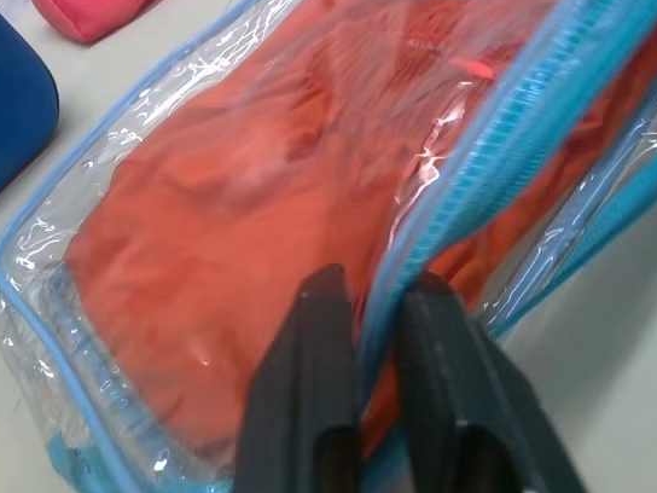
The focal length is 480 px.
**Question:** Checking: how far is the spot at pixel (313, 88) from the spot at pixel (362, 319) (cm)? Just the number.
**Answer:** 10.6

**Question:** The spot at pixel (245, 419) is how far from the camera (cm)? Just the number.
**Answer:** 6.4

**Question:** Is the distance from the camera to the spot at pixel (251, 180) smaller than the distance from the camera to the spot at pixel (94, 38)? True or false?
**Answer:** true

